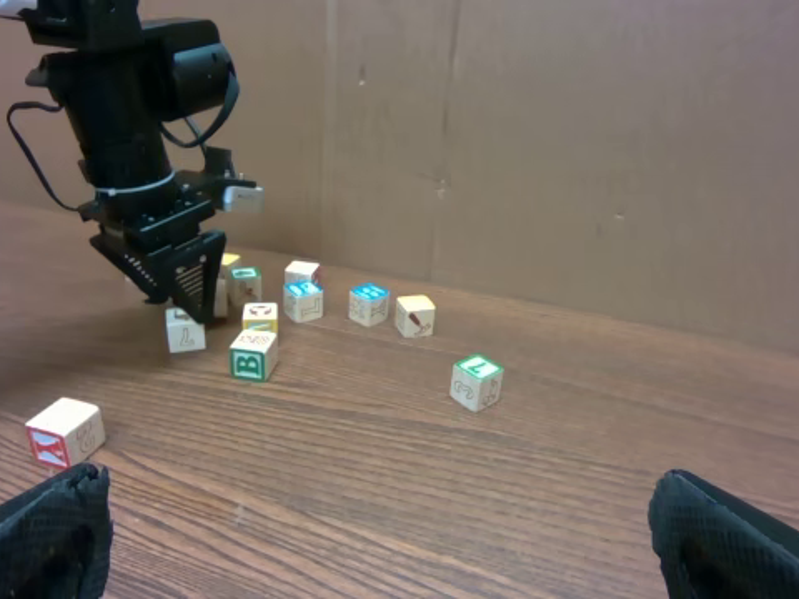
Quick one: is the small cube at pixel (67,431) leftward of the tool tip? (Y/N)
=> Y.
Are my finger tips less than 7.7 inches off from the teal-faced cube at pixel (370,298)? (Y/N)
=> N.
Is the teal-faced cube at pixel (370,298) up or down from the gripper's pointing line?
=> Down.
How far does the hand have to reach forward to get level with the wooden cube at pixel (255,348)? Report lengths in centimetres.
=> 30.5 centimetres.
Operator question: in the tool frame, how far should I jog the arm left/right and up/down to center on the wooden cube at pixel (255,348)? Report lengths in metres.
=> Left 0.112 metres, down 0.146 metres.
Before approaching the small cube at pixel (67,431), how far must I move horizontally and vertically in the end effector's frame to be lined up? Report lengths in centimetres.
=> Left 20.2 centimetres, down 14.1 centimetres.
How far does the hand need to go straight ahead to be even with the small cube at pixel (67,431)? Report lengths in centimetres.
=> 19.3 centimetres.
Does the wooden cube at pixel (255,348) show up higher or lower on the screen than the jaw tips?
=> Higher.
